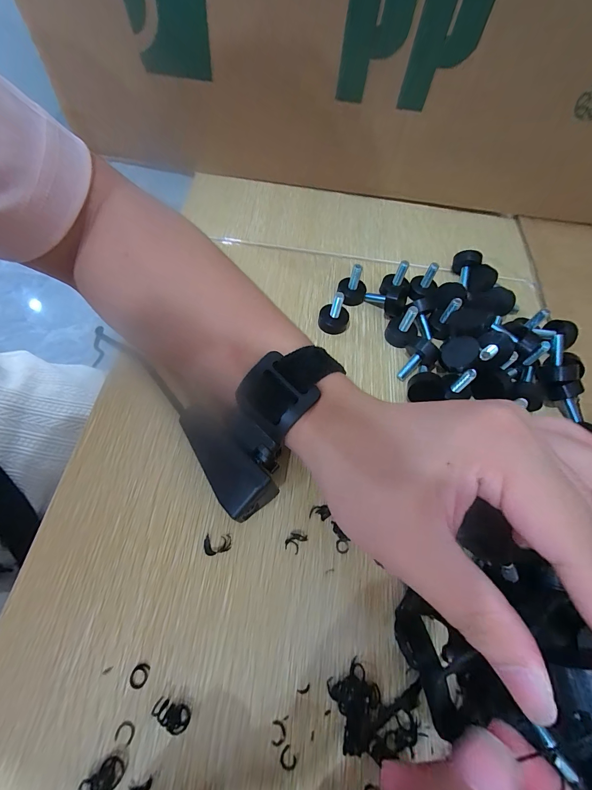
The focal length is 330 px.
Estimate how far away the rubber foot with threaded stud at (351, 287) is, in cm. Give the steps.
Opposite edges: (355, 264), (355, 306)
Physical size ≈ 3.6 cm
Apparent size = 306 - 264 = 42 px
Depth = focal length · physical size / apparent size = 330 · 3.6 / 42 = 28.3 cm
